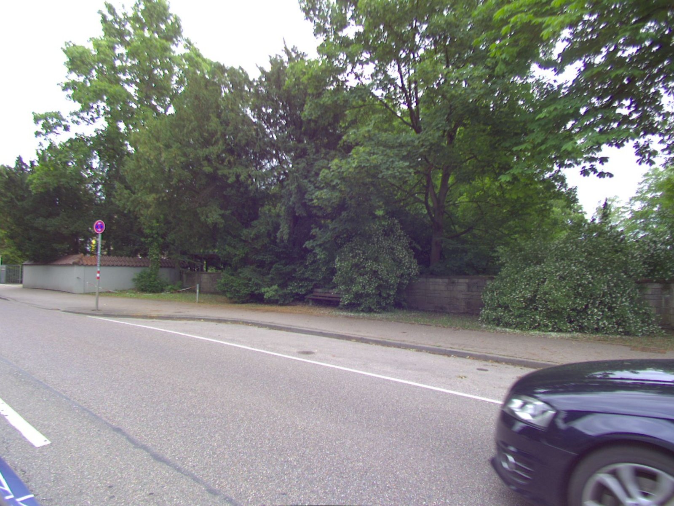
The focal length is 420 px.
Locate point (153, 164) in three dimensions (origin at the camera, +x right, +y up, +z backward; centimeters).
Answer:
(-695, 326, -1570)

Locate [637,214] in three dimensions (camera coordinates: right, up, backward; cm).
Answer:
(3538, 440, -5068)

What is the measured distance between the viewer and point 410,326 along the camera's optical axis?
11.5 m

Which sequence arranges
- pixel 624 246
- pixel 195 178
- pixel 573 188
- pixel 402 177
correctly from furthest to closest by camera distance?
pixel 195 178, pixel 573 188, pixel 624 246, pixel 402 177

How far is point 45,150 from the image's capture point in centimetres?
2079

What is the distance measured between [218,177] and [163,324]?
313 inches

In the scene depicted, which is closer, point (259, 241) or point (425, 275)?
point (425, 275)

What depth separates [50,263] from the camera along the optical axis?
23680 millimetres

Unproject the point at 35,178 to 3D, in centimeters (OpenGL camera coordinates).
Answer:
(-1541, 372, -2101)

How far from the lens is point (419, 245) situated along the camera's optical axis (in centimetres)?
1700

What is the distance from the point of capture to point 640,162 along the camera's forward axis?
1116 centimetres

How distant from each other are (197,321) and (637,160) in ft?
42.1

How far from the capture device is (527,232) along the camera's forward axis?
16.0 meters

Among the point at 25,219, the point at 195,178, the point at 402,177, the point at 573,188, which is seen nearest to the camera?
the point at 402,177

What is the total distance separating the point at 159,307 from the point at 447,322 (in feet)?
34.7

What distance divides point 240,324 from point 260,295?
211 inches

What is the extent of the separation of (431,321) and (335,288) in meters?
5.90

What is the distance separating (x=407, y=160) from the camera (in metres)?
10.9

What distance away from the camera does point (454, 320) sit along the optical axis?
12622 millimetres

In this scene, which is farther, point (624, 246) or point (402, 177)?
point (624, 246)

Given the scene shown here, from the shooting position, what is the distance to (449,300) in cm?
1493

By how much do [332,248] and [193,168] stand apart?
6.98 m

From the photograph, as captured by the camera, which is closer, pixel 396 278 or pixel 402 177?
pixel 402 177
